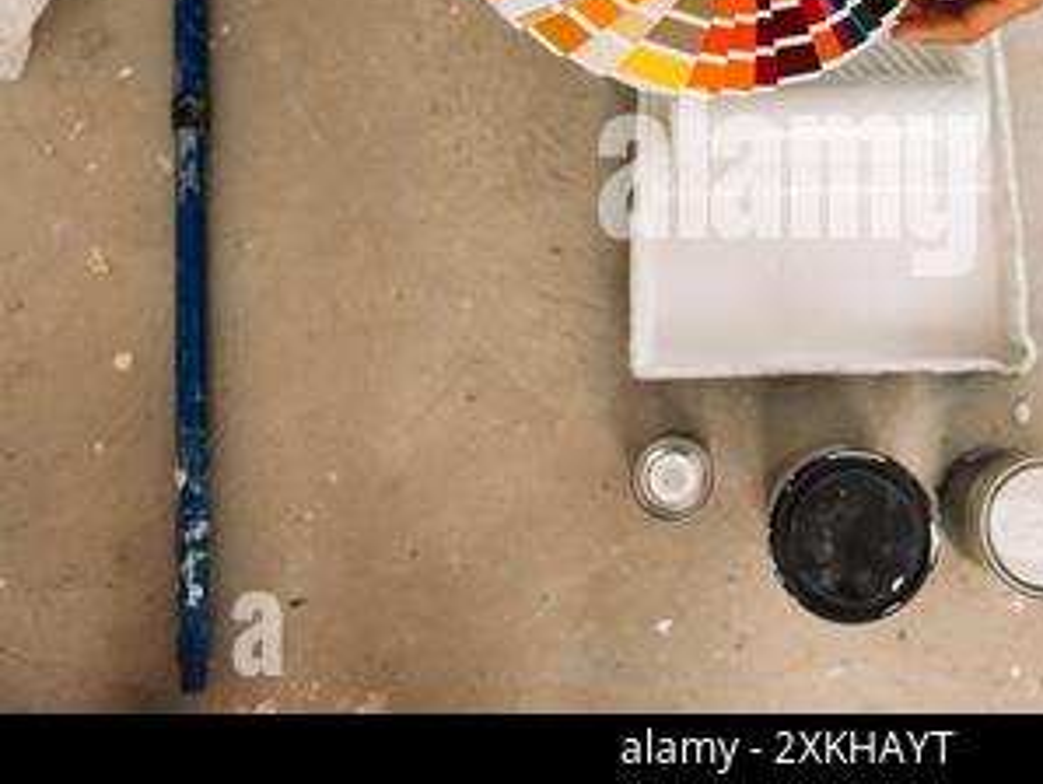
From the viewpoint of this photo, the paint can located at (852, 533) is 130 cm away.
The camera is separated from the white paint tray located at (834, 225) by 139 cm.
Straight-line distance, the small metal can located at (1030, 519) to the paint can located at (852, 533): 13 cm.
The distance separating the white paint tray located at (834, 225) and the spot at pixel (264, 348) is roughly 43 cm.
